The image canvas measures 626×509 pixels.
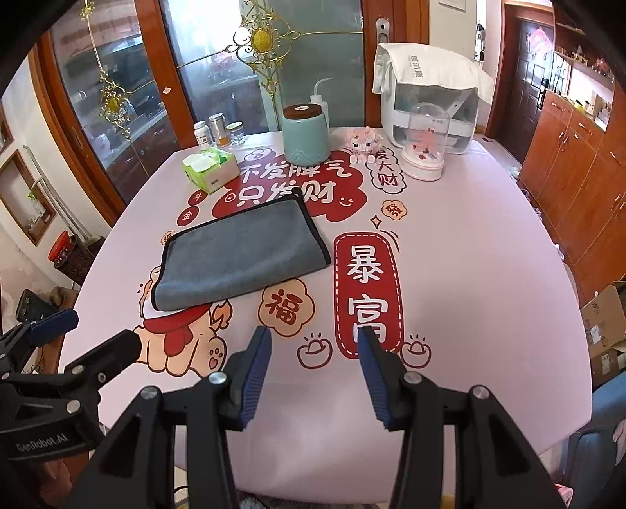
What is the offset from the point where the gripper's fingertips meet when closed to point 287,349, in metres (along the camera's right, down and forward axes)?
(-0.036, 0.069, 0.172)

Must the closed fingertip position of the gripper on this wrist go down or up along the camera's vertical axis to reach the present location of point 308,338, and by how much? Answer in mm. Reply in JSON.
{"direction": "down", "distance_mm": 55}

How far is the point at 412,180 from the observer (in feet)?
1.579

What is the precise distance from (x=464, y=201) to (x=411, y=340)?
347 mm

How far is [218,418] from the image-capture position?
6.2 cm

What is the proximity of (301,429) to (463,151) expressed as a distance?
2.474ft

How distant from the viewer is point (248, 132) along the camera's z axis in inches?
28.89

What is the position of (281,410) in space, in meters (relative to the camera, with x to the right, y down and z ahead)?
(-0.039, 0.173, 0.256)

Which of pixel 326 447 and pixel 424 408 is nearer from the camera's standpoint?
pixel 424 408

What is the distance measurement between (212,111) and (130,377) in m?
0.827

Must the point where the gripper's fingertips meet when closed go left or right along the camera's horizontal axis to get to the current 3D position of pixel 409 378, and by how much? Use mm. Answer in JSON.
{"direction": "right", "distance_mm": 34}

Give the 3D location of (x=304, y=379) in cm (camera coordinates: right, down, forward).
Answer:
(-1.1, 13.7, 27.7)

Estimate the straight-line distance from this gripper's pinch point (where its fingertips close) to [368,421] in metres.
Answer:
0.193

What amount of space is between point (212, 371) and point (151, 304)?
18.4cm

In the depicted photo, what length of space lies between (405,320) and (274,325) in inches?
7.14

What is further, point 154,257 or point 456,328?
point 154,257

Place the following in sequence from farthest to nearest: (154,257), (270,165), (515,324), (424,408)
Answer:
(270,165), (154,257), (515,324), (424,408)

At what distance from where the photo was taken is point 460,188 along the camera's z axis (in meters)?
0.460

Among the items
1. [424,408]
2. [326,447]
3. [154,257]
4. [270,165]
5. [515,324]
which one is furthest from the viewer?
[270,165]

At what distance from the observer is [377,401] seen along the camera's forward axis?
8.1 cm

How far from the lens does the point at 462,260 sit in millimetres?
353

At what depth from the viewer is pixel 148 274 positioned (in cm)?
40.0

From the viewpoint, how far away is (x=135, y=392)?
0.871 ft

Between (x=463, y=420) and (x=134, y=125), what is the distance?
2.073 metres

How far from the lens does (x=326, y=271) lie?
0.364m

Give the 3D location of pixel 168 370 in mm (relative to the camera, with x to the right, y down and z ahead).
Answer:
(-220, 153, 289)

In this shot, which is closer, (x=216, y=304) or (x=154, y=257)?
(x=216, y=304)
